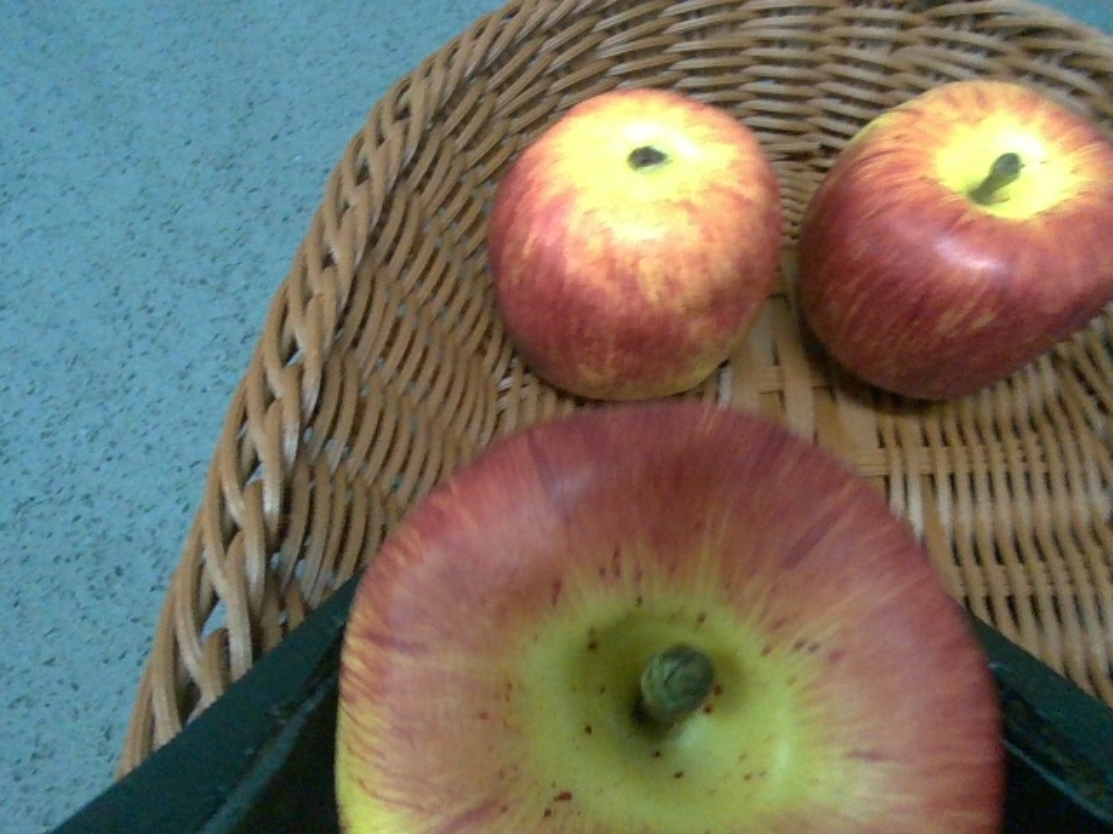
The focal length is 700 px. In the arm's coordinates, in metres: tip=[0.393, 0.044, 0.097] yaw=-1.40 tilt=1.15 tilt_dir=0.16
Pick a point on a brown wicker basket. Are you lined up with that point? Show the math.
Brown wicker basket: at (385, 374)
Where the gripper would land if lowered straight down: (616, 573)
Error right in the image ≈ -0.046 m
Error up in the image ≈ 0.057 m
Image right, in the arm's axes = (cos(yaw), sin(yaw)) = (cos(-1.40), sin(-1.40)) = (0.170, -0.985)
Image up, in the arm's axes = (-sin(yaw), cos(yaw)) = (0.985, 0.170)
Move = error right * image right + error up * image up = -0.046 * (0.170, -0.985) + 0.057 * (0.985, 0.170) = (0.048, 0.055) m
Goal = tip + move = (0.393, 0.044) + (0.048, 0.055) = (0.441, 0.099) m
Distance to move = sqrt(0.048^2 + 0.055^2) = 0.073 m
Lined up (within 0.02 m)? 0.073 >= 0.02, so no
